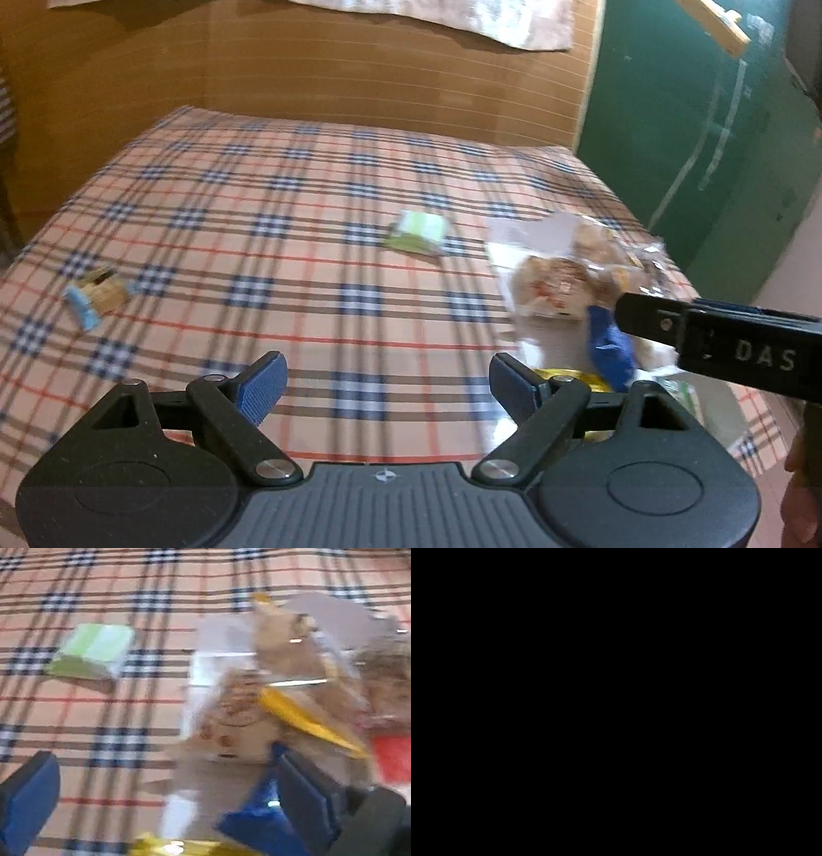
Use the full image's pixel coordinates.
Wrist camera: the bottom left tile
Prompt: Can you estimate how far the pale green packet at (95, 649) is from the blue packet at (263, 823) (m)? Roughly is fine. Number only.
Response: 0.23

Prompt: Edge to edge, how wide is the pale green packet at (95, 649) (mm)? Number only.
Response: 57

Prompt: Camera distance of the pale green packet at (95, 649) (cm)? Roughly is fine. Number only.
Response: 42

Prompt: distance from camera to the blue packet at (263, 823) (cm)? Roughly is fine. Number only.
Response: 24

